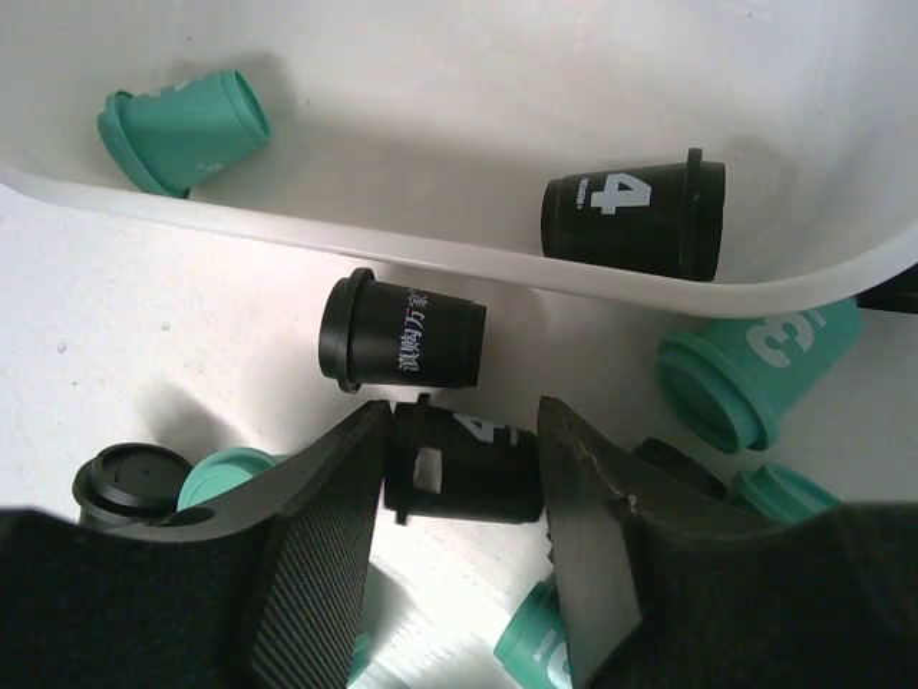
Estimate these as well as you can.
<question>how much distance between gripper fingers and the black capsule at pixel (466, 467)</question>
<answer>0.018 m</answer>
